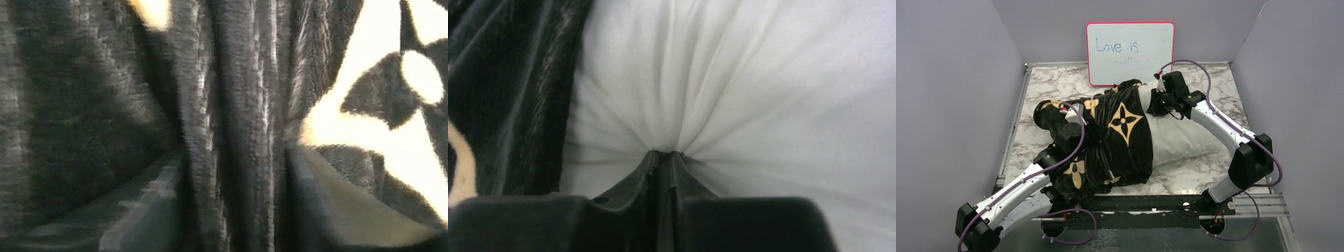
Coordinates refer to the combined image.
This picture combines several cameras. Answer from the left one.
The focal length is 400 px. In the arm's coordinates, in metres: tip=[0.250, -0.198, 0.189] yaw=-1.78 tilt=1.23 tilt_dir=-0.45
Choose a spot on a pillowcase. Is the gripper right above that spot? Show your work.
Pillowcase: at (235, 154)
Spot straight below the gripper: (242, 153)
Error right in the picture ≈ -0.026 m
Error up in the picture ≈ -0.008 m
Picture right, in the arm's axes = (cos(yaw), sin(yaw)) = (cos(-1.78), sin(-1.78)) = (-0.208, -0.978)
Picture up, in the arm's axes = (-sin(yaw), cos(yaw)) = (0.978, -0.208)
Move = error right · picture right + error up · picture up = -0.026 · (-0.208, -0.978) + (-0.008) · (0.978, -0.208) = (-0.002, 0.027) m
Goal = tip + move = (0.250, -0.198) + (-0.002, 0.027) = (0.248, -0.171) m
Distance to move = √((-0.002)² + 0.027²) = 0.027 m
Lined up (within 0.02 m)? 0.027 ≥ 0.02, so no
